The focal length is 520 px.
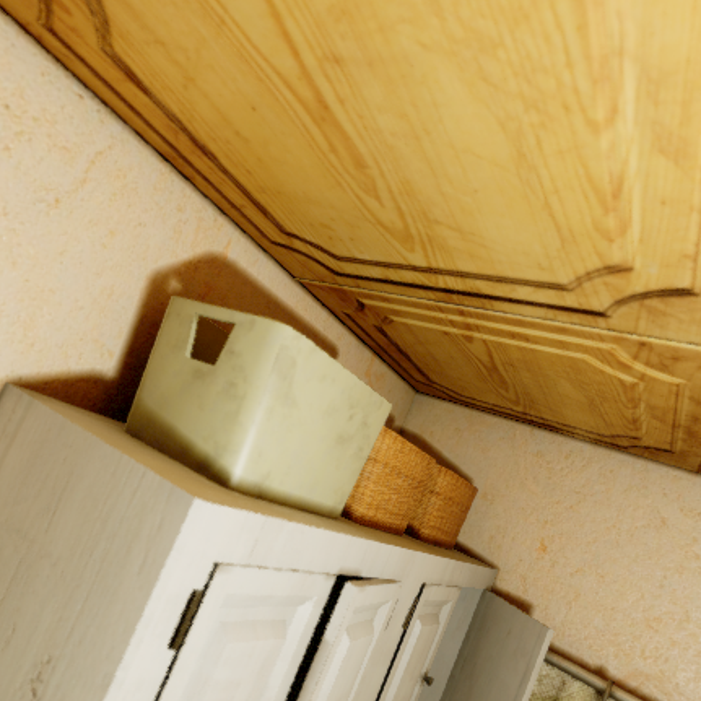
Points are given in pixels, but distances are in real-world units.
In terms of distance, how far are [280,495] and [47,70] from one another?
691mm

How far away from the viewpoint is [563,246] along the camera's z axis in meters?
0.71

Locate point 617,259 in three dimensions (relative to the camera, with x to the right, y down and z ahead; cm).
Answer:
(32, -11, 69)

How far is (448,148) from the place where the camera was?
0.61 metres

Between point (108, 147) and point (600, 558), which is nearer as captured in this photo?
point (108, 147)

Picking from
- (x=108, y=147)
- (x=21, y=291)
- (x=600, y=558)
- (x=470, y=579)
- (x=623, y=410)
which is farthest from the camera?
(x=600, y=558)

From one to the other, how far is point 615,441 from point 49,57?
152 centimetres

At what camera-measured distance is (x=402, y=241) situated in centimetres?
86

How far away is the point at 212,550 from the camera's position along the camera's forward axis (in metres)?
0.52

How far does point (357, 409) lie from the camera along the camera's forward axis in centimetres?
86

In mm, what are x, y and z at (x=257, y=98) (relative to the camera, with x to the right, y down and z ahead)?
(-117, -301, 651)

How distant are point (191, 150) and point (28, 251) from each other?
30 cm

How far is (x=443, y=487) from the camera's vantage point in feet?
4.37

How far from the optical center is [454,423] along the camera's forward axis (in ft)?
5.95

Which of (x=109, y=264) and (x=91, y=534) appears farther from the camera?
(x=109, y=264)

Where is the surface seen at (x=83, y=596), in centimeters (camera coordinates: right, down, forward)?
(-29, 26, 51)

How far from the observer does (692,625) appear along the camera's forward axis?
4.38 ft

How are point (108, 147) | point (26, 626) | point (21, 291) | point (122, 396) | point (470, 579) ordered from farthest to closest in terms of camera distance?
point (470, 579)
point (122, 396)
point (108, 147)
point (21, 291)
point (26, 626)

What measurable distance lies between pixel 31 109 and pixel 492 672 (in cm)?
152

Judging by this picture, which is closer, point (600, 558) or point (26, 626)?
point (26, 626)

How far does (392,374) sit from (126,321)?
1.01m

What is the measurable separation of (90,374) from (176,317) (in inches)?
8.5

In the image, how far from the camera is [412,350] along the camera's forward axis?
1.43 meters
